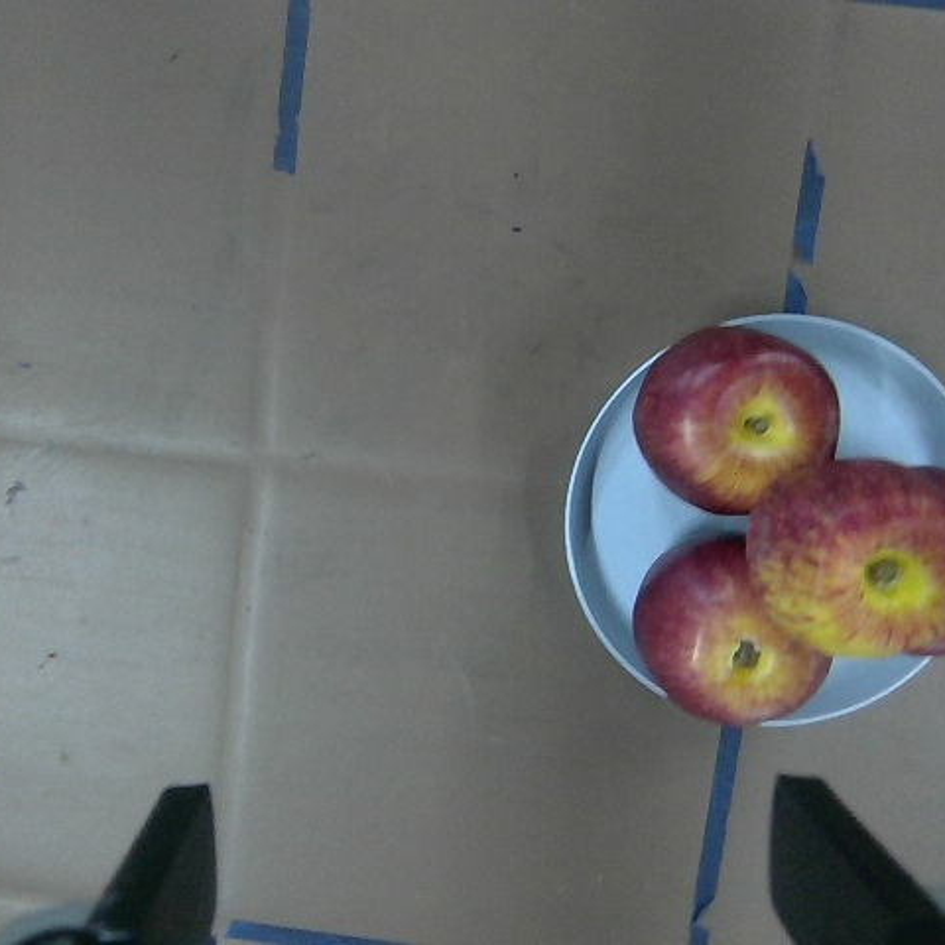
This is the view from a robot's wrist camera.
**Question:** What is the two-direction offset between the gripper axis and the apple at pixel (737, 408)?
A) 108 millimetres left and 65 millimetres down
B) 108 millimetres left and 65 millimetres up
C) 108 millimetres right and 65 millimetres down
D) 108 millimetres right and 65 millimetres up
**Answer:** D) 108 millimetres right and 65 millimetres up

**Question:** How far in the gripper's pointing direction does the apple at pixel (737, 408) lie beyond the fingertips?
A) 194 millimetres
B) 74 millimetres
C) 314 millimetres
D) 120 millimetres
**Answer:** A) 194 millimetres

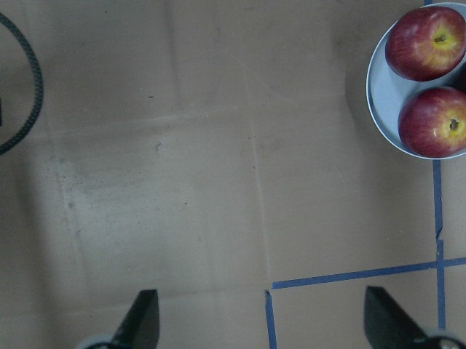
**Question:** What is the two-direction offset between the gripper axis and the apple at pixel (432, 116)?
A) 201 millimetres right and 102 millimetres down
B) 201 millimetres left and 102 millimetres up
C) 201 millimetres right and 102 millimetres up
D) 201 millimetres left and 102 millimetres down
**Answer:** C) 201 millimetres right and 102 millimetres up

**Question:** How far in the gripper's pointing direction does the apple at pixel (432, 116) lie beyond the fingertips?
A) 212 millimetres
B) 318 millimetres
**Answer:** A) 212 millimetres

